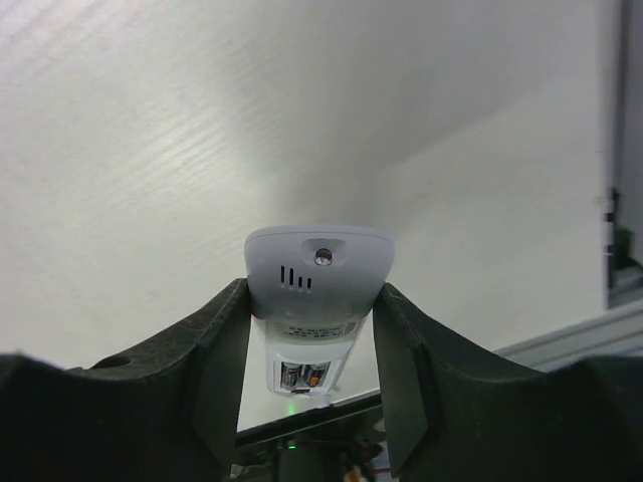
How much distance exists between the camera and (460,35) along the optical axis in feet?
0.466

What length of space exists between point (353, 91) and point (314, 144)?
2.6cm

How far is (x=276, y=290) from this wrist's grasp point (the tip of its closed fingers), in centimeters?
2.4

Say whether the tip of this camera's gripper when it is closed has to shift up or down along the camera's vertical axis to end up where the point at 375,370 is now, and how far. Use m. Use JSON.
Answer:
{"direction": "down", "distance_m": 0.078}

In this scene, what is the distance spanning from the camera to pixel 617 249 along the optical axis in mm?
226

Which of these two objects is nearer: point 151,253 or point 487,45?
point 487,45

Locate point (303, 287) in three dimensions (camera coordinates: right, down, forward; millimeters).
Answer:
(-5, 15, 127)

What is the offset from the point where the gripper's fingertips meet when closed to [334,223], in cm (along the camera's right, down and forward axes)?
(1.0, -2.7, 4.7)

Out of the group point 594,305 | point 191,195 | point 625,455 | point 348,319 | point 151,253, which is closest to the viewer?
point 625,455

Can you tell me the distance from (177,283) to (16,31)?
128 millimetres

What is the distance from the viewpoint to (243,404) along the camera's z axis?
31.0 centimetres

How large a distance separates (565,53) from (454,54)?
0.043 m

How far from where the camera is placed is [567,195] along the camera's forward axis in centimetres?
19.6

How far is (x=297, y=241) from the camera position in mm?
118

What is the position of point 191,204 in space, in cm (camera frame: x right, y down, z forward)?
(-5.9, -1.6, 18.1)

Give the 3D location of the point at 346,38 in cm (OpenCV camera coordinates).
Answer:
(0.9, -7.1, 14.0)

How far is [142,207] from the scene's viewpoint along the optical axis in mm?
181

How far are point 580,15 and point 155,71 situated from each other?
0.155 m

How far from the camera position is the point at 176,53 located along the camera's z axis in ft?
0.455

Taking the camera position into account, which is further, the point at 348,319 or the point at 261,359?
the point at 261,359

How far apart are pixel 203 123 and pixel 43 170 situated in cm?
7.2

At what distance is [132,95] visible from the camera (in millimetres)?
147

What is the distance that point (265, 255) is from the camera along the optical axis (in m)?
0.121

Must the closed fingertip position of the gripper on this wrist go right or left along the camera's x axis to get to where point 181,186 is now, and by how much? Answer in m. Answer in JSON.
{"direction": "left", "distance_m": 0.058}

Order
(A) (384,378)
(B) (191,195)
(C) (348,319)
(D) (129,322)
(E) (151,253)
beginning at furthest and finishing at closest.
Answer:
(D) (129,322), (E) (151,253), (B) (191,195), (C) (348,319), (A) (384,378)

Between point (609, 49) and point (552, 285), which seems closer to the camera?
point (609, 49)

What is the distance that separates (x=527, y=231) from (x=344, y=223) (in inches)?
3.94
